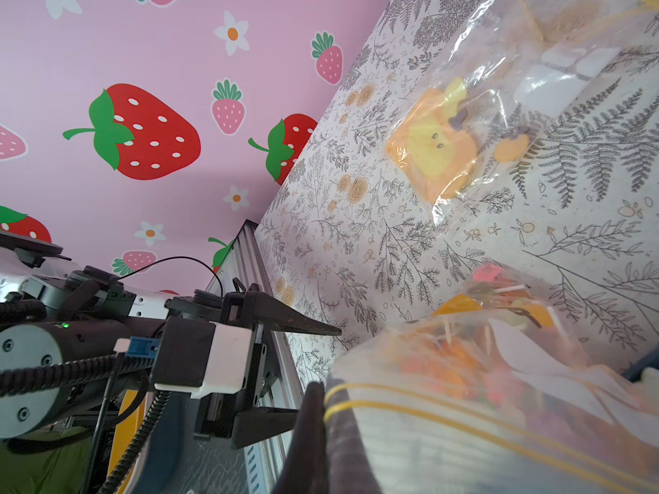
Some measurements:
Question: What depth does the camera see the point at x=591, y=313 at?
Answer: 7.4 inches.

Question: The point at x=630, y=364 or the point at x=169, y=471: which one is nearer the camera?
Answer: The point at x=630, y=364.

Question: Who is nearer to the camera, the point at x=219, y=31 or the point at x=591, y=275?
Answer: The point at x=591, y=275.

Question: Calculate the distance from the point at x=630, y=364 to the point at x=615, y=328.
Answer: 0.8 inches.

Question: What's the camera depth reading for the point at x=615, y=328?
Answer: 7.0 inches.

